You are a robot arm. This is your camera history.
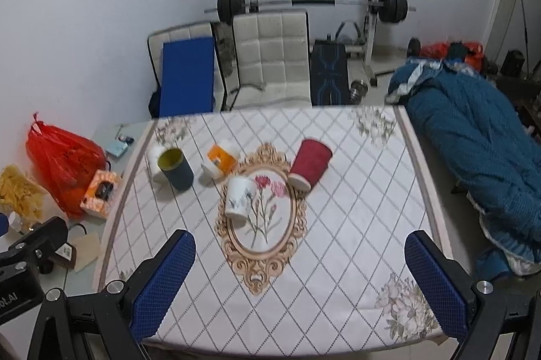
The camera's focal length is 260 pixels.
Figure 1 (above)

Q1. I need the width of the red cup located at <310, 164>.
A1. Roughly 0.080 m.

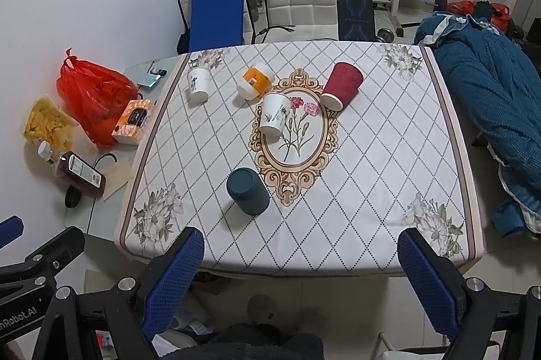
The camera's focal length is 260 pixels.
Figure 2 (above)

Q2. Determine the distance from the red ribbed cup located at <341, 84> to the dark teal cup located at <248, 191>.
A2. Roughly 0.348 m.

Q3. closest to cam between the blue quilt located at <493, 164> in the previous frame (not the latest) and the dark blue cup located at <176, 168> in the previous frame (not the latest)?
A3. The dark blue cup.

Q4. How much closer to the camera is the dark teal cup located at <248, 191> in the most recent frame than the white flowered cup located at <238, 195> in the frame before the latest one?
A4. 0.106 m.

